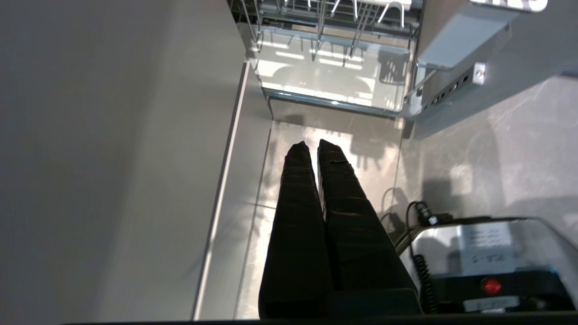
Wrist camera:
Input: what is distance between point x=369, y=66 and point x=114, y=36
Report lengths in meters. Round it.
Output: 0.63 m
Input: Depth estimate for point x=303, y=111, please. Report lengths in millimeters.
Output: 855 mm
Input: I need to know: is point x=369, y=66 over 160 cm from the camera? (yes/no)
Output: no
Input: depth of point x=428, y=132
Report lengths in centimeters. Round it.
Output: 70 cm
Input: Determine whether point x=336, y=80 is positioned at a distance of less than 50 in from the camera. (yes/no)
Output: yes
